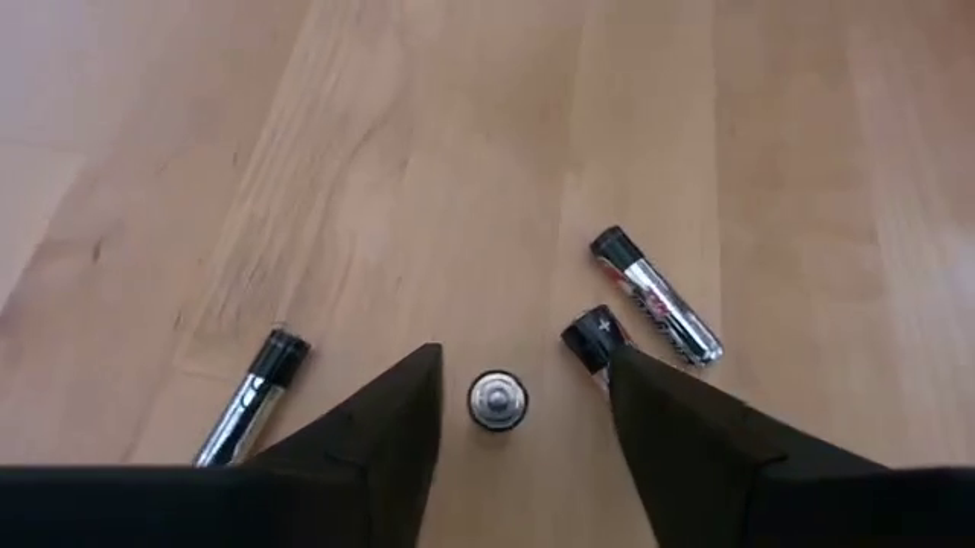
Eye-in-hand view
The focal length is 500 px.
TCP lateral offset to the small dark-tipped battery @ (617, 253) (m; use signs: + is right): 0.02
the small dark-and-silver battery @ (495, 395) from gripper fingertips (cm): 3
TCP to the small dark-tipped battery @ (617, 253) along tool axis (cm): 3
